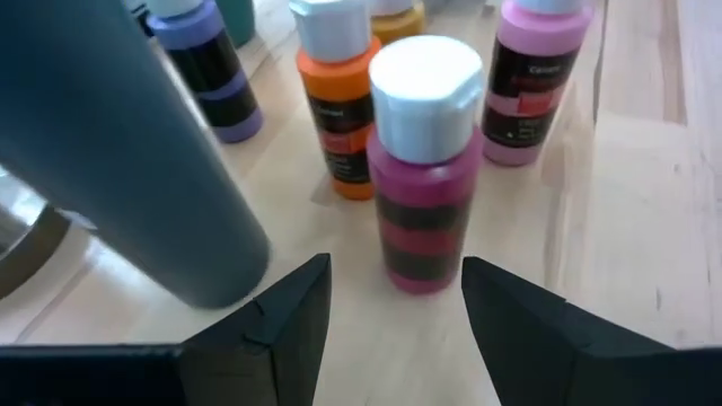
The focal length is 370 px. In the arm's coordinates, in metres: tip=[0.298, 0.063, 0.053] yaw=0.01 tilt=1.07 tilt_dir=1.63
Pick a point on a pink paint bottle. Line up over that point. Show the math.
Pink paint bottle: pixel (543, 24)
Going straight down, the gripper lands at: (400, 335)
Offset right in the picture ≈ 0.059 m
Offset up in the picture ≈ 0.080 m
Picture right, in the arm's axes = (cos(yaw), sin(yaw)) = (cos(0.01), sin(0.01)) = (1.000, 0.010)
Picture up, in the arm's axes = (-sin(yaw), cos(yaw)) = (-0.010, 1.000)
Move = offset right × picture right + offset up × picture up = 0.059 × (1.000, 0.010) + 0.080 × (-0.010, 1.000) = (0.058, 0.081) m
Goal = tip + move = (0.298, 0.063) + (0.058, 0.081) = (0.356, 0.144) m
Length of the move = √(0.058² + 0.081²) = 0.100 m
Lined up before the move (within 0.02 m)? 0.100 ≥ 0.02, so no
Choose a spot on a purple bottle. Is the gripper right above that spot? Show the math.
Purple bottle: pixel (186, 26)
Going straight down, the gripper lands at: (400, 335)
Offset right in the picture ≈ -0.092 m
Offset up in the picture ≈ 0.118 m
Picture right, in the arm's axes = (cos(yaw), sin(yaw)) = (cos(0.01), sin(0.01)) = (1.000, 0.010)
Picture up, in the arm's axes = (-sin(yaw), cos(yaw)) = (-0.010, 1.000)
Move = offset right × picture right + offset up × picture up = -0.092 × (1.000, 0.010) + 0.118 × (-0.010, 1.000) = (-0.093, 0.117) m
Goal = tip + move = (0.298, 0.063) + (-0.093, 0.117) = (0.205, 0.180) m
Length of the move = √((-0.093)² + 0.117²) = 0.149 m
Lined up (within 0.02 m)? 0.149 ≥ 0.02, so no
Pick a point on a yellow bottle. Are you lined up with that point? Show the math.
Yellow bottle: pixel (407, 26)
Going straight down, the gripper lands at: (400, 335)
Offset right in the picture ≈ 0.010 m
Offset up in the picture ≈ 0.095 m
Picture right, in the arm's axes = (cos(yaw), sin(yaw)) = (cos(0.01), sin(0.01)) = (1.000, 0.010)
Picture up, in the arm's axes = (-sin(yaw), cos(yaw)) = (-0.010, 1.000)
Move = offset right × picture right + offset up × picture up = 0.010 × (1.000, 0.010) + 0.095 × (-0.010, 1.000) = (0.009, 0.095) m
Goal = tip + move = (0.298, 0.063) + (0.009, 0.095) = (0.307, 0.158) m
Length of the move = √(0.009² + 0.095²) = 0.095 m
Lined up (within 0.02 m)? 0.095 ≥ 0.02, so no
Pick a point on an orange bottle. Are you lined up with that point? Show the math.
Orange bottle: pixel (340, 45)
Going straight down, the gripper lands at: (400, 335)
Offset right in the picture ≈ -0.015 m
Offset up in the picture ≈ 0.065 m
Picture right, in the arm's axes = (cos(yaw), sin(yaw)) = (cos(0.01), sin(0.01)) = (1.000, 0.010)
Picture up, in the arm's axes = (-sin(yaw), cos(yaw)) = (-0.010, 1.000)
Move = offset right × picture right + offset up × picture up = -0.015 × (1.000, 0.010) + 0.065 × (-0.010, 1.000) = (-0.016, 0.065) m
Goal = tip + move = (0.298, 0.063) + (-0.016, 0.065) = (0.282, 0.128) m
Length of the move = √((-0.016)² + 0.065²) = 0.067 m
Lined up (within 0.02 m)? 0.067 ≥ 0.02, so no
